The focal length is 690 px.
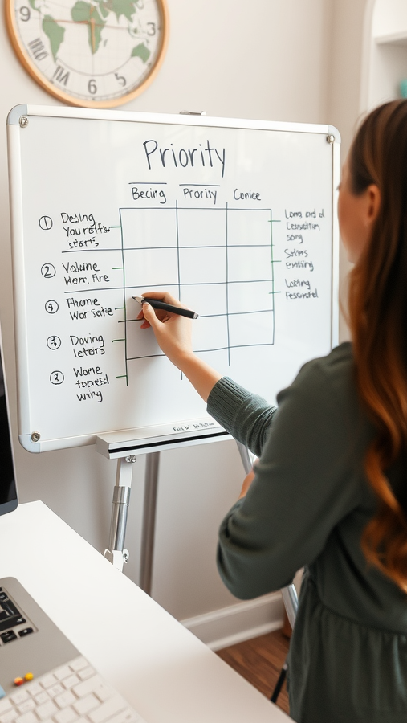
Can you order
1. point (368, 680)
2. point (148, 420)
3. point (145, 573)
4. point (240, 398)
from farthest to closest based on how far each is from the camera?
point (145, 573), point (148, 420), point (240, 398), point (368, 680)

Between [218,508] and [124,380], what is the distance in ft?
2.80

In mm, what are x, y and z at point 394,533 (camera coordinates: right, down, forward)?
(216, 194, 781)

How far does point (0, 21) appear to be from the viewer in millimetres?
1645

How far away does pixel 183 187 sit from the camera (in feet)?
5.14

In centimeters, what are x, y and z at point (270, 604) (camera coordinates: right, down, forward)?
(23, 84, 240)

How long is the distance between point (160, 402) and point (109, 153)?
1.83 ft

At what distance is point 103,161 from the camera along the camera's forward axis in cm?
147

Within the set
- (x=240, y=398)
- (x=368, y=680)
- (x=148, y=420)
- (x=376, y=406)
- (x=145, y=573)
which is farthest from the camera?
(x=145, y=573)

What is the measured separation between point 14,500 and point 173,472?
0.95m

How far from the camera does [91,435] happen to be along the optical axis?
1.50 meters

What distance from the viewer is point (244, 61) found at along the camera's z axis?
2.02 m

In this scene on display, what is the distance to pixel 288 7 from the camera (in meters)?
2.07

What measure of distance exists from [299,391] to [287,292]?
1.00m

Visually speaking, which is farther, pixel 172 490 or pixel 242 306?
pixel 172 490

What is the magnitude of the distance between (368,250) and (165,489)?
147 centimetres

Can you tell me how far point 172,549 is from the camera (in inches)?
85.4

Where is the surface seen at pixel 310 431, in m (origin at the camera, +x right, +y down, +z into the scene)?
(0.12, 0.08, 0.76)

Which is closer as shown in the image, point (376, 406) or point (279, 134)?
point (376, 406)

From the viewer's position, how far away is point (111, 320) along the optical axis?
1.50 m

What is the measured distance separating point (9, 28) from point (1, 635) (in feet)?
4.50

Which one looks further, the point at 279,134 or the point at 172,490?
the point at 172,490

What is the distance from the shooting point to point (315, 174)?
5.76ft
